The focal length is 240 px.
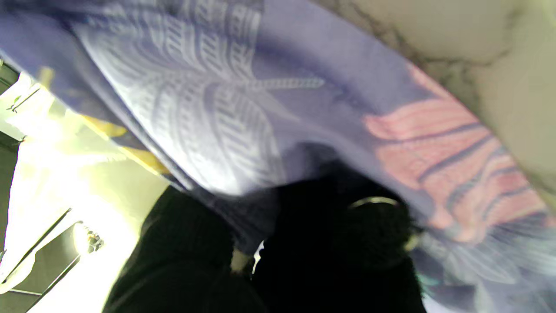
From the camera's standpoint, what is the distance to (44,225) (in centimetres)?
111.9

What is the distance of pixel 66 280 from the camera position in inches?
30.54

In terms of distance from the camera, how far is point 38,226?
1.132m

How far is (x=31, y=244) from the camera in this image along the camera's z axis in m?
1.081

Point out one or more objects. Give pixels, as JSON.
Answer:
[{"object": "printed cloth", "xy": [243, 108]}]

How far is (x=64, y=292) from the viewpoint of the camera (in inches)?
29.39

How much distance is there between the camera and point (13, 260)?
105.6cm

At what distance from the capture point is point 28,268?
105.3 cm
